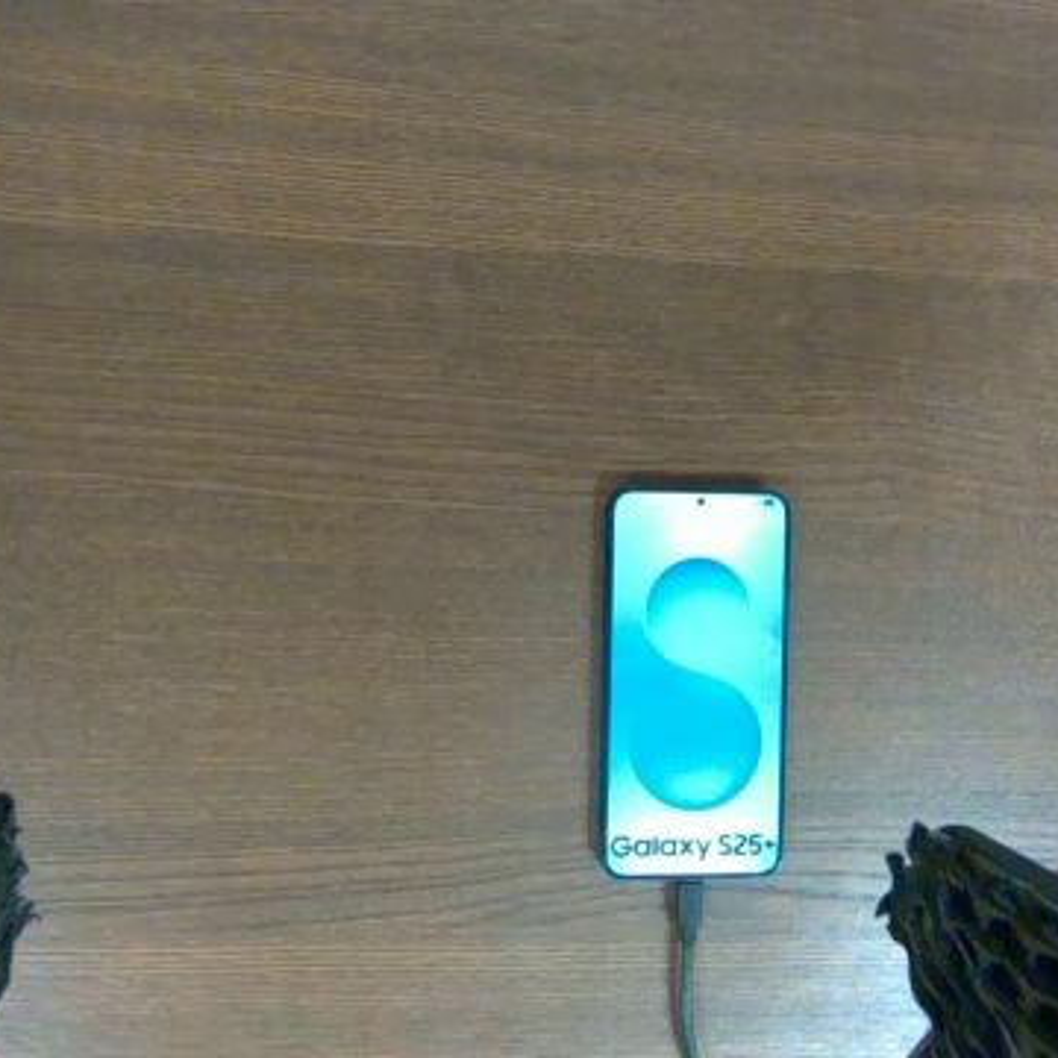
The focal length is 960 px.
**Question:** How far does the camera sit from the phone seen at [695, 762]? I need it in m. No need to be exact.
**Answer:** 0.39 m

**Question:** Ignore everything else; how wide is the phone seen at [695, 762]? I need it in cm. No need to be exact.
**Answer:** 8 cm

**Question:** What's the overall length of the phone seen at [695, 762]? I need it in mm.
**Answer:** 158 mm

